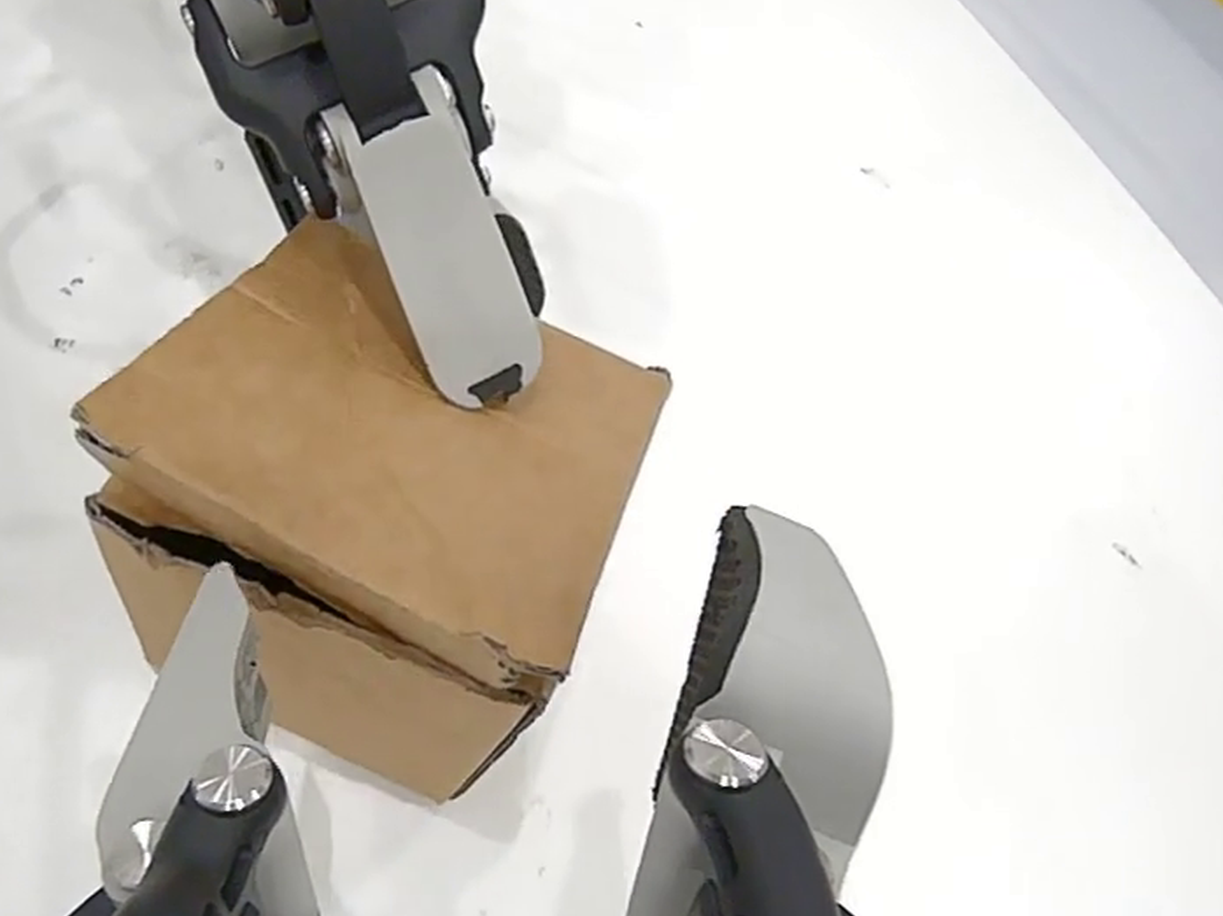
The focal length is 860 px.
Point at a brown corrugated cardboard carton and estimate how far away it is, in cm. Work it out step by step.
Position in the image: (416, 550)
Edge pixels: (103, 386), (588, 604)
Size in pixels = sqrt((588 - 103)^2 + (604 - 386)^2) = 532 px
Real size ≈ 9.0 cm
Depth = focal length * real size / size in pixels = 860 * 9.0 / 532 = 14.5 cm
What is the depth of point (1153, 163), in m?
1.534
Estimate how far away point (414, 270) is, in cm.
14.8
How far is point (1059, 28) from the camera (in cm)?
165.0
